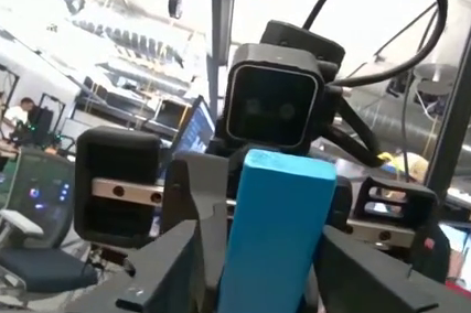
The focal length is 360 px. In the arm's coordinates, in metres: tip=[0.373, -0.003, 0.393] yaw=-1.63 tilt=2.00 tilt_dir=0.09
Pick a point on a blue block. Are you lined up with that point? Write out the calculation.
Blue block: at (287, 182)
Where the gripper would land if it went straight down: (250, 273)
Offset right in the image ≈ 0.001 m
Offset up in the image ≈ -0.016 m (measured in the arm's xy plane; from this camera angle, the point appears above the landing spot)
Image right, in the arm's axes = (cos(yaw), sin(yaw)) = (cos(-1.63), sin(-1.63)) = (-0.059, -0.998)
Image up, in the arm's axes = (-sin(yaw), cos(yaw)) = (0.998, -0.059)
Move = offset right * image right + offset up * image up = 0.001 * (-0.059, -0.998) + (-0.016) * (0.998, -0.059) = (-0.016, 0.000) m
Target = tip + move = (0.373, -0.003) + (-0.016, 0.000) = (0.357, -0.003) m
Length of the move = sqrt((-0.016)^2 + 0.000^2) = 0.016 m
Lined up (within 0.02 m)? 0.016 < 0.02, so yes
